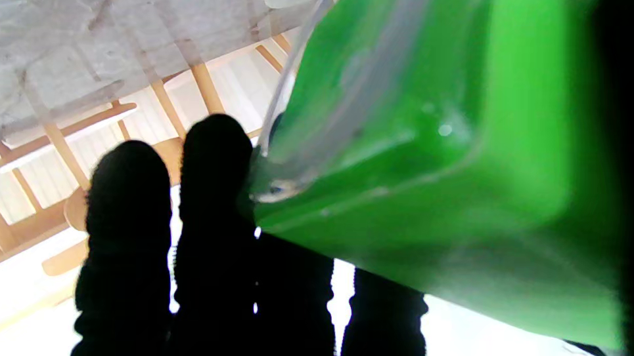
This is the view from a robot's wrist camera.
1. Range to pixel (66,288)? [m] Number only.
0.350
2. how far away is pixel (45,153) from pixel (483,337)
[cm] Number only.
57.1
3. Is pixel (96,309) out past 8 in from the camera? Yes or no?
no
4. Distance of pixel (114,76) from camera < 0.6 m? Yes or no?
yes
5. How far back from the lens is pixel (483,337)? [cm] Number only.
47.1
